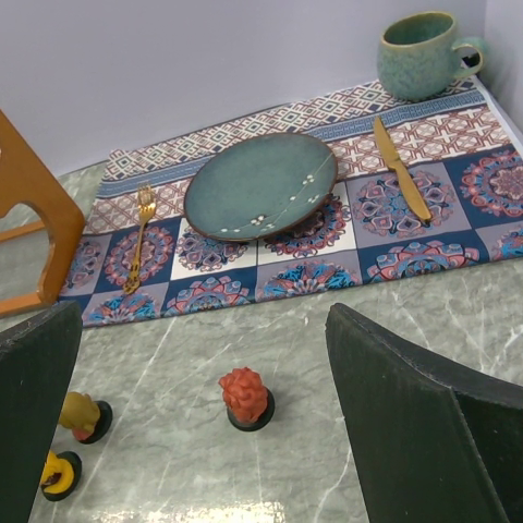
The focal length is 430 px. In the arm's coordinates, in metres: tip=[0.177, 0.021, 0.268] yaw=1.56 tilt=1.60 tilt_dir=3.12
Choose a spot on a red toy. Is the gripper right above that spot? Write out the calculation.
Red toy: at (248, 400)
Where the gripper would land: (335, 493)
Offset right in the image ≈ -0.053 m
Offset up in the image ≈ 0.064 m
Image right, in the arm's axes = (cos(yaw), sin(yaw)) = (cos(1.56), sin(1.56)) = (0.011, 1.000)
Image up, in the arm's axes = (-sin(yaw), cos(yaw)) = (-1.000, 0.011)
Move = offset right × image right + offset up × image up = -0.053 × (0.011, 1.000) + 0.064 × (-1.000, 0.011) = (-0.065, -0.052) m
Goal = tip + move = (0.177, 0.021) + (-0.065, -0.052) = (0.112, -0.031) m
Distance to move = √((-0.065)² + (-0.052)²) = 0.083 m
Lined up (within 0.02 m)? 0.083 ≥ 0.02, so no
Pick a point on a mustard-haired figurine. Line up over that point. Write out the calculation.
Mustard-haired figurine: at (87, 416)
Where the gripper would land: (335, 493)
Offset right in the image ≈ -0.228 m
Offset up in the image ≈ 0.079 m
Image right, in the arm's axes = (cos(yaw), sin(yaw)) = (cos(1.56), sin(1.56)) = (0.011, 1.000)
Image up, in the arm's axes = (-sin(yaw), cos(yaw)) = (-1.000, 0.011)
Move = offset right × image right + offset up × image up = -0.228 × (0.011, 1.000) + 0.079 × (-1.000, 0.011) = (-0.082, -0.227) m
Goal = tip + move = (0.177, 0.021) + (-0.082, -0.227) = (0.095, -0.206) m
Distance to move = √((-0.082)² + (-0.227)²) = 0.241 m
Lined up to begin with (within 0.02 m)? 0.241 ≥ 0.02, so no
